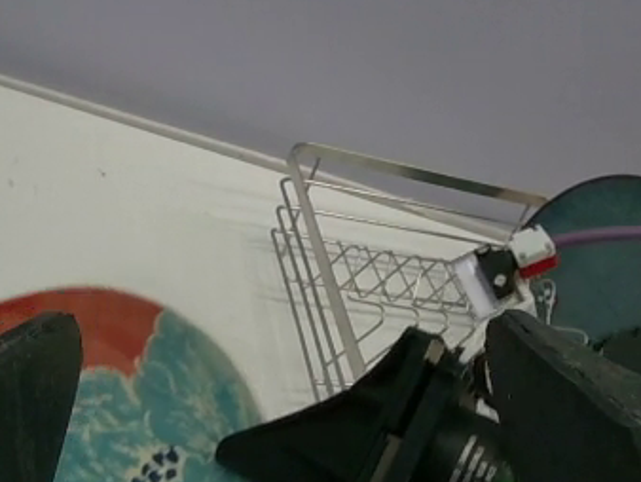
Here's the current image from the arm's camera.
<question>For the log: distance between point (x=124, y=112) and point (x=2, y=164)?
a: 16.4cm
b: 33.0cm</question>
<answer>a</answer>
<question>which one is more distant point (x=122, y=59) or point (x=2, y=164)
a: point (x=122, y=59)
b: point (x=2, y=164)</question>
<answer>a</answer>
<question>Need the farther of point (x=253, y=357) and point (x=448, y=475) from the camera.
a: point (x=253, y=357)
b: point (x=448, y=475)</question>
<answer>a</answer>
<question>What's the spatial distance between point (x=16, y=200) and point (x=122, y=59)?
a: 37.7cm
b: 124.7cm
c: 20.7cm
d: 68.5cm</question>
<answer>c</answer>
